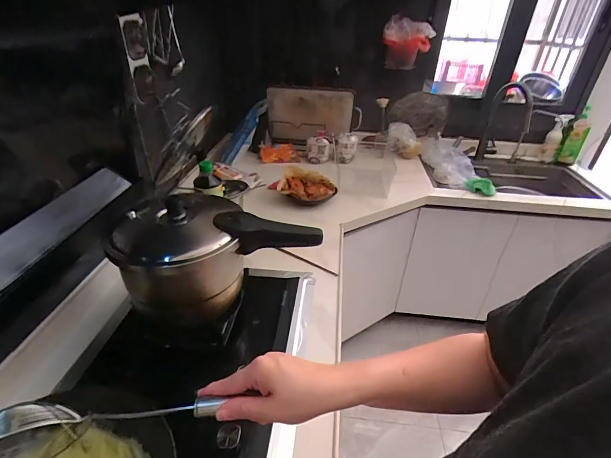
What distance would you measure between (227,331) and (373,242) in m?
0.90

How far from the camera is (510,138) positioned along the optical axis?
1832 millimetres

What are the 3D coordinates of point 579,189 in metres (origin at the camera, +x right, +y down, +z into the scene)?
(1.451, -0.211, 1.812)

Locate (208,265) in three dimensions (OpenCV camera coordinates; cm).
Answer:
(-17.8, 6.7, 63.2)

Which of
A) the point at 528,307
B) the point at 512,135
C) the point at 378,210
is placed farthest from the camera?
the point at 512,135

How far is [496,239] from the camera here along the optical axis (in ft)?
4.91

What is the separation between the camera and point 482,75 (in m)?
1.86

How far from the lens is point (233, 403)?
359mm

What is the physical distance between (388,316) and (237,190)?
42.43 inches

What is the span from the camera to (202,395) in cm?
38.7

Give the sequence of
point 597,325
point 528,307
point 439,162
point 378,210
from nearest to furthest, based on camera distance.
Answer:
point 597,325 < point 528,307 < point 378,210 < point 439,162

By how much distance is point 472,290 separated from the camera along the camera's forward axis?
1.68 meters

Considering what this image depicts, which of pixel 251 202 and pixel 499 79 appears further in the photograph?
pixel 499 79

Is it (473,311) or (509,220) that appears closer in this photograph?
(509,220)

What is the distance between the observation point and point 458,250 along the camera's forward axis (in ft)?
5.09

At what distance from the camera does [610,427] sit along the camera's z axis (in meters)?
0.18

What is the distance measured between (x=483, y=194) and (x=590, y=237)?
499 millimetres

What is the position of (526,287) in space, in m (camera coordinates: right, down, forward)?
(1.048, 0.279, 1.625)

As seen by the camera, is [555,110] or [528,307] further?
[555,110]

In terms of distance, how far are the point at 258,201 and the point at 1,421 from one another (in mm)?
870

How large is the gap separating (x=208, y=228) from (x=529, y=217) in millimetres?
1332

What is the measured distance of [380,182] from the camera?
1.42 meters

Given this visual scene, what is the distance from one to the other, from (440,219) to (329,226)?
22.77 inches
